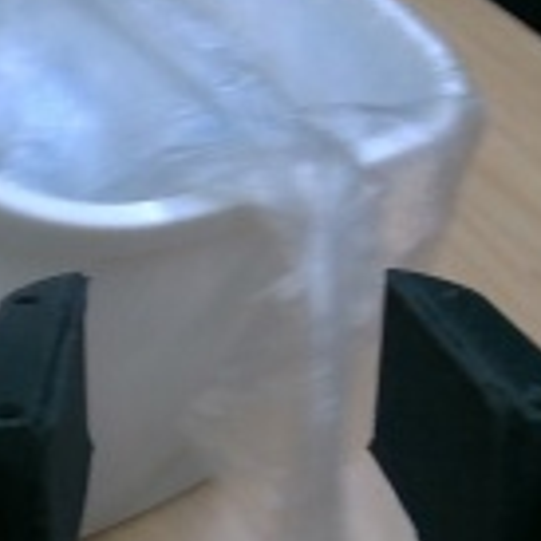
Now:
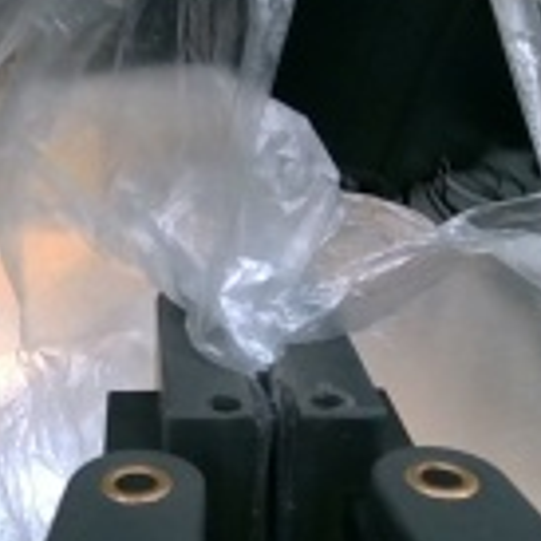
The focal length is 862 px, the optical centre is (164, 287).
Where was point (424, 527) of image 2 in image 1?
on the gripper
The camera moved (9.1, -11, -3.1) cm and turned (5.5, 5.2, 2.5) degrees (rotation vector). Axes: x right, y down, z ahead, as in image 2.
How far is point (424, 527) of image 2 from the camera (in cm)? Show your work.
Match in image 1: it moves with the camera, so can't triangulate
Depth by eye ≈ 6.4 cm
